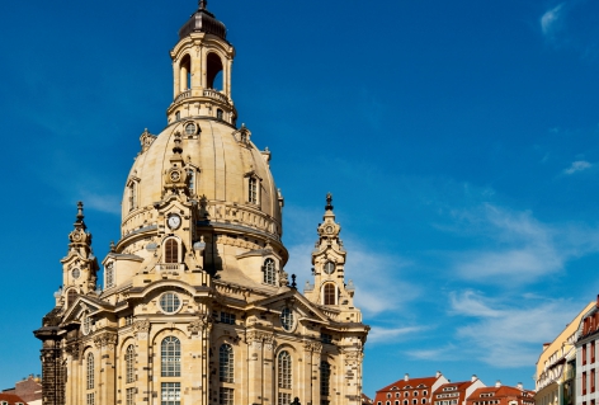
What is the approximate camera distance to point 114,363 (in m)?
77.7

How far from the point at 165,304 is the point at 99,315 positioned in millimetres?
7744

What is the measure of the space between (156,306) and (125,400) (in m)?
8.24

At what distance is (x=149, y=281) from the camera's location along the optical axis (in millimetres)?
75337

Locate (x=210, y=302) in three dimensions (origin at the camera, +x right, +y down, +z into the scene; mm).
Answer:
(-6693, 7498, 74608)

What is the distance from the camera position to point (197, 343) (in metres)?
73.0

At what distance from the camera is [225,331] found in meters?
76.9

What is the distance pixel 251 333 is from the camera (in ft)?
254

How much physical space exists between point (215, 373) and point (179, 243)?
1030 cm

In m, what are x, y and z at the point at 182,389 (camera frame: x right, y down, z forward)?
(-8.60, 13.68, 72.77)

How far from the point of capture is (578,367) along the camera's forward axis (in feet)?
253

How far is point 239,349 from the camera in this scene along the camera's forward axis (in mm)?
77576

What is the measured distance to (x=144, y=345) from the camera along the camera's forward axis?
73468 mm

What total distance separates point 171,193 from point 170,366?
554 inches

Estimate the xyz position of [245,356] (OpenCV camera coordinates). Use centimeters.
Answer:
(-420, 1195, 7757)

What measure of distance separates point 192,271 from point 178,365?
7.13 metres

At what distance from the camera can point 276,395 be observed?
3084 inches

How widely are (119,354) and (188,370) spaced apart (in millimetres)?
7359
